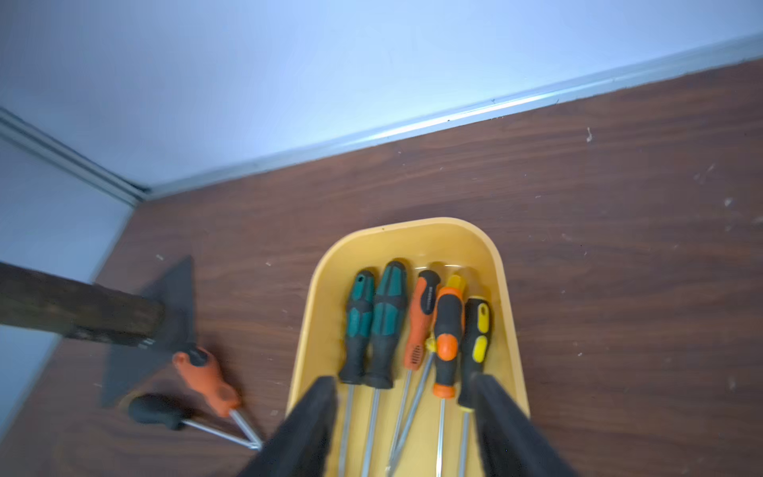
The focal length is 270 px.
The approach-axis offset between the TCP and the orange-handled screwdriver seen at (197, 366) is 14.0 centimetres.
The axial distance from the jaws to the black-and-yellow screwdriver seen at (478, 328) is 10.6 centimetres.
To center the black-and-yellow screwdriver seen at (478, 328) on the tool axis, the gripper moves 6.3 centimetres right and 7.2 centimetres down.
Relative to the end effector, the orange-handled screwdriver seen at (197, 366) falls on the left.
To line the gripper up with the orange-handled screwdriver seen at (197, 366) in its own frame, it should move 22.3 centimetres left and 15.8 centimetres down.
